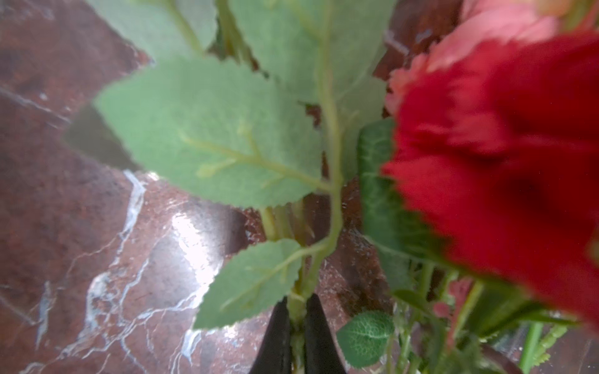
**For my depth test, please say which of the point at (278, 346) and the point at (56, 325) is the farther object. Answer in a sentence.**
Of the point at (278, 346) and the point at (56, 325), the camera is farther from the point at (56, 325).

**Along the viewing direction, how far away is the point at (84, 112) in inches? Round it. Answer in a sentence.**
The point at (84, 112) is at a depth of 3 inches.

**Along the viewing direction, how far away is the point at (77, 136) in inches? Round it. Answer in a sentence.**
The distance between the camera and the point at (77, 136) comes out to 3 inches.

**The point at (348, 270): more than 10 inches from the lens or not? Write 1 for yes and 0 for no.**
0

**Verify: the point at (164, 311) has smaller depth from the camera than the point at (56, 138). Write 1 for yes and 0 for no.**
0

